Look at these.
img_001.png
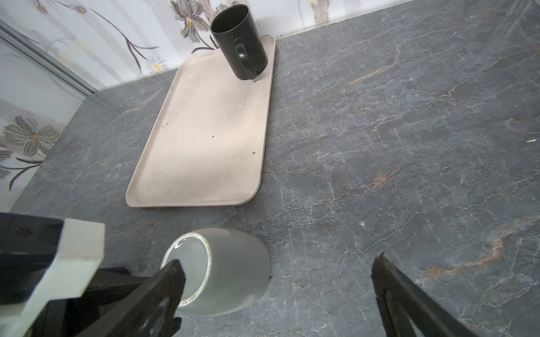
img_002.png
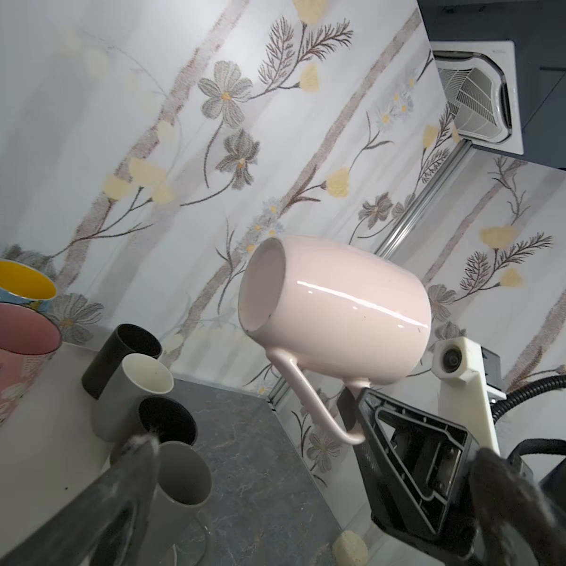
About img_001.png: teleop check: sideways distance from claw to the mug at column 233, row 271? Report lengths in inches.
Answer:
Just about 1.5 inches left.
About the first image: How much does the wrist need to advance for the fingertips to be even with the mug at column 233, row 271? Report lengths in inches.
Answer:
Around 2.0 inches forward.
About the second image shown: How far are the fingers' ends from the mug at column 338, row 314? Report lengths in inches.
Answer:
approx 3.1 inches
